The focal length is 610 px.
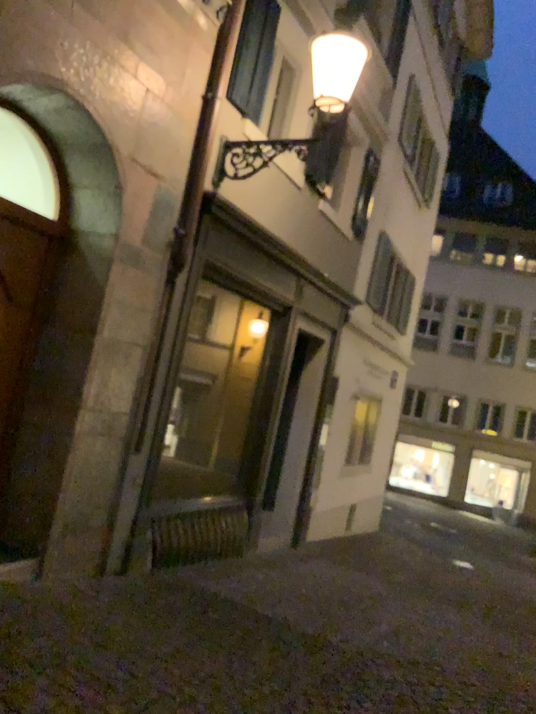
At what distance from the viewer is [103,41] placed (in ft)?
12.7

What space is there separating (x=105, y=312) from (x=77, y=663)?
7.37 feet

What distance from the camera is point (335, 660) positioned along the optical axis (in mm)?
4141

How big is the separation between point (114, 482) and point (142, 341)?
3.62 ft

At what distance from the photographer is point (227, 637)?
397 cm

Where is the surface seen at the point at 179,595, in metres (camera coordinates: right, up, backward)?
(-0.66, -1.78, -4.57)

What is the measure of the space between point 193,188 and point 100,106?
1104mm

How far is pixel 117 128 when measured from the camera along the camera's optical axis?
413 cm

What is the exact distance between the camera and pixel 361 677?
156 inches

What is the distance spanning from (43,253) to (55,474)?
1.56 metres

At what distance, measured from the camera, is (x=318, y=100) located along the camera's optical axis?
4818 millimetres

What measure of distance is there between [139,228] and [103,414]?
55.4 inches

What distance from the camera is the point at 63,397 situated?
169 inches

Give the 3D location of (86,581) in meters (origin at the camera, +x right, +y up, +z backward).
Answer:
(-1.26, -1.56, -4.24)

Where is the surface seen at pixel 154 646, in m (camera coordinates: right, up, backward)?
(-0.65, -1.66, -3.51)

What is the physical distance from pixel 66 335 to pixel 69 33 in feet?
6.39

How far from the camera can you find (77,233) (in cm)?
440

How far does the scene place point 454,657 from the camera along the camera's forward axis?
15.3 ft
